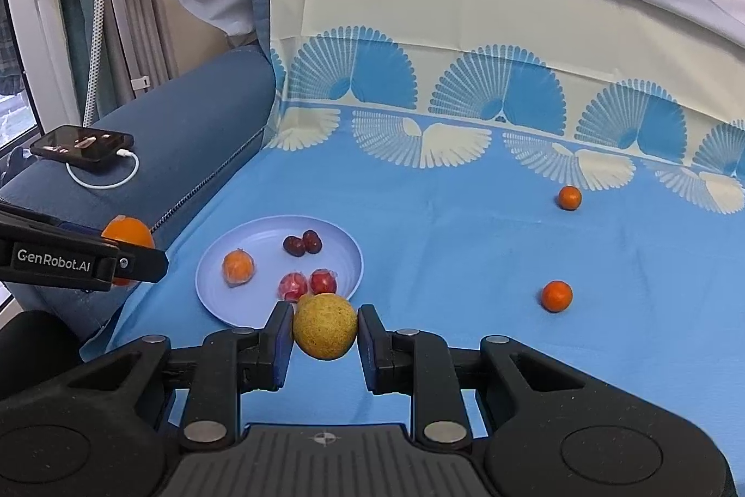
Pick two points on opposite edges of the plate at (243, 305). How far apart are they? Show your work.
Physical span ≈ 20.4 cm
Opposite edges: (197, 294), (355, 241)
Span in pixels = sqrt((355 - 197)^2 + (294 - 241)^2) = 167 px
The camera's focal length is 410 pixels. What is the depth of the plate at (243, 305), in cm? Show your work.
Depth = focal length * physical span / span in pixels = 410 * 20.4 / 167 = 50.1 cm
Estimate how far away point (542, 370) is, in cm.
7.5
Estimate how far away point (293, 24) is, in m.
0.793
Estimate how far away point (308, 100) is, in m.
0.829
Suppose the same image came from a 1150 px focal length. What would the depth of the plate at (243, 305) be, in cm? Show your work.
Depth = focal length * physical span / span in pixels = 1150 * 20.4 / 167 = 140.5 cm
